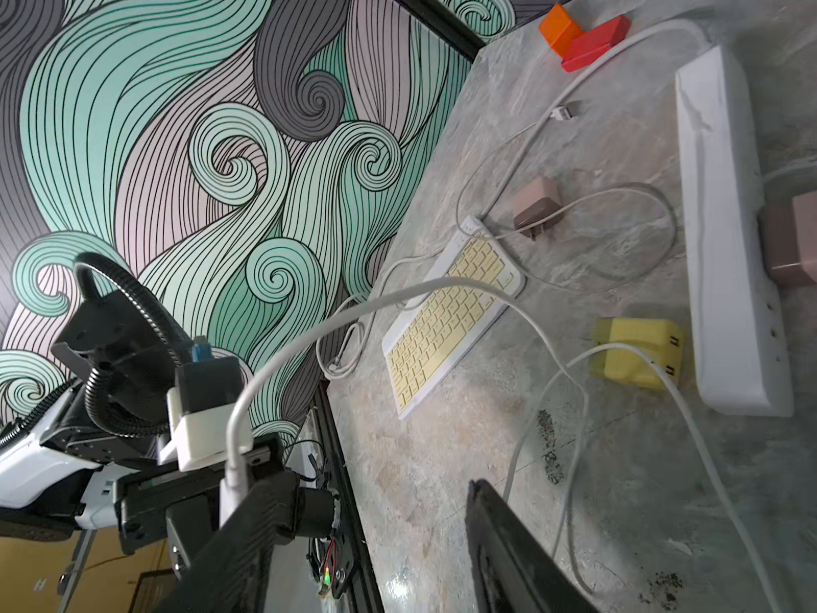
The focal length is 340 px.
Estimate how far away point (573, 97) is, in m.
0.370
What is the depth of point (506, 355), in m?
0.348
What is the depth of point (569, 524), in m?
0.251
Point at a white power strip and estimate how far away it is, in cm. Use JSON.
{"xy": [738, 322], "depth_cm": 17.4}
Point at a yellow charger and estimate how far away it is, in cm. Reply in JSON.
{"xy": [652, 335], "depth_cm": 22.0}
